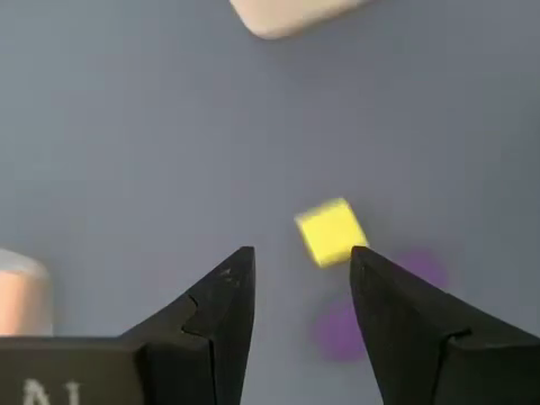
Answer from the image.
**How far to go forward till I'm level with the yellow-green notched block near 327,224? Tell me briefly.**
8.9 cm along the approach axis.

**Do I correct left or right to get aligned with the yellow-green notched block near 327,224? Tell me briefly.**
Right.

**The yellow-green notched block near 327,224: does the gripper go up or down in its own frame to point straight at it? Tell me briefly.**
Move the gripper down.

